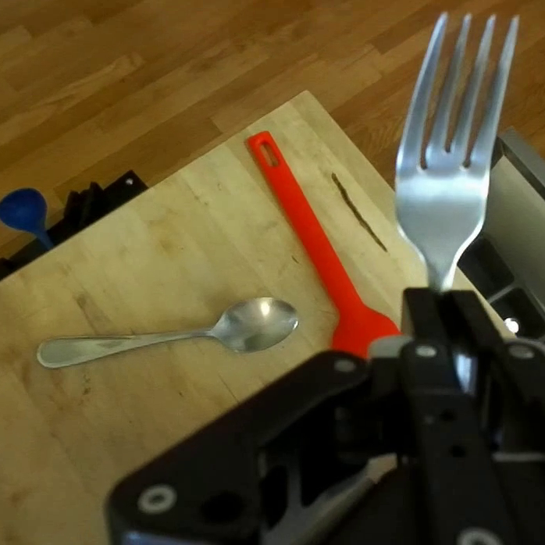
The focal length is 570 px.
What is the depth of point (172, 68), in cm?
153.0
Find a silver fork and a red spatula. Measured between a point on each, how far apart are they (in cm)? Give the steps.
Silver fork: at (443, 197), depth ≈ 17.4 cm
Red spatula: at (311, 232), depth ≈ 47.0 cm
Difference across the image ≈ 5.1 cm
Depth difference = 47.0 − 17.4 = 29.6 cm
Distance = √(difference across the image² + depth difference²) = √(5.1² + 29.6²) = 30.0 cm
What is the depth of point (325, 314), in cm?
45.9
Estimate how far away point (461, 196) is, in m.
0.174
